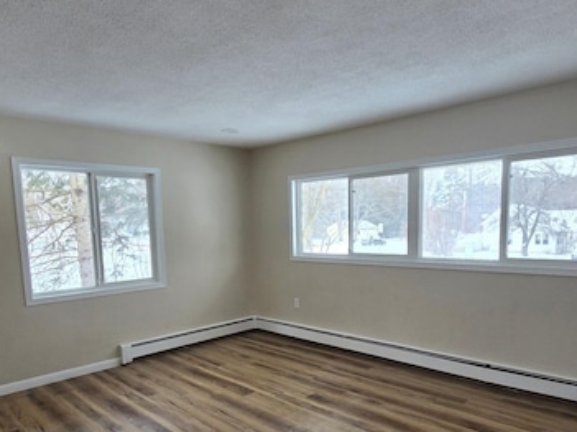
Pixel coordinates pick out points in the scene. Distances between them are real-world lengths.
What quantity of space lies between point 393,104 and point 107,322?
11.4ft

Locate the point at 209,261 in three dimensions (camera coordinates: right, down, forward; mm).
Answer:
(-1003, 625, 5291)

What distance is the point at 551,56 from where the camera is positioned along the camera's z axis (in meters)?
2.83

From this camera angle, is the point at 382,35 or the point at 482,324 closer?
the point at 382,35

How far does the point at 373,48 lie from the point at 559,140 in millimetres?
1724

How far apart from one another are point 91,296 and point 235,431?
224 centimetres

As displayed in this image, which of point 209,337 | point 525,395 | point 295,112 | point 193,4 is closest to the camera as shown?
point 193,4

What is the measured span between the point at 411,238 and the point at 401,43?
2092 mm

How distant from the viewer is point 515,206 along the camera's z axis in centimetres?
356

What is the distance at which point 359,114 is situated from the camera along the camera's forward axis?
4133 mm

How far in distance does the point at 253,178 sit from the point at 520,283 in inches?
137

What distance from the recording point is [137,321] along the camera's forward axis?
4482mm

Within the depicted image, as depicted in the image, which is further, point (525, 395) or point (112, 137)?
point (112, 137)

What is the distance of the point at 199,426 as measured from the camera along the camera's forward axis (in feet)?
9.30

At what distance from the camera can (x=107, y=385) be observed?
3.67m

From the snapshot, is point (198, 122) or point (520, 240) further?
point (198, 122)

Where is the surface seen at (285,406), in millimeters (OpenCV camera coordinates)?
(-27, 1522, 3137)

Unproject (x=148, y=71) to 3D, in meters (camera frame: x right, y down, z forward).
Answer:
(-0.90, -0.89, 2.86)

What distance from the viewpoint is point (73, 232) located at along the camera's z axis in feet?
13.7

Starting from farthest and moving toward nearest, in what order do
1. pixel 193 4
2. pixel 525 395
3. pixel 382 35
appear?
pixel 525 395, pixel 382 35, pixel 193 4

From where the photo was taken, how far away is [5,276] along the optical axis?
362cm

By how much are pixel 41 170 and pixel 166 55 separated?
2.19 m

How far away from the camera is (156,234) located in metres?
4.81
